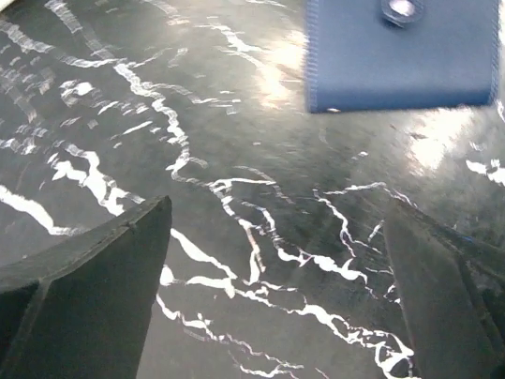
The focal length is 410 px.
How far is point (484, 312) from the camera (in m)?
0.076
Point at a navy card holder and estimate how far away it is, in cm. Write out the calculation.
Position in the image: (403, 20)
Edge pixels: (307, 36), (497, 36)
Span in the image = 497 − 307 = 190 px
True span ≈ 10.2 cm
Distance = focal length × true span ÷ span in the image = 410 × 10.2 ÷ 190 = 22.0 cm
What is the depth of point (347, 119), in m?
0.247
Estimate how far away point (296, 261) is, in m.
0.259
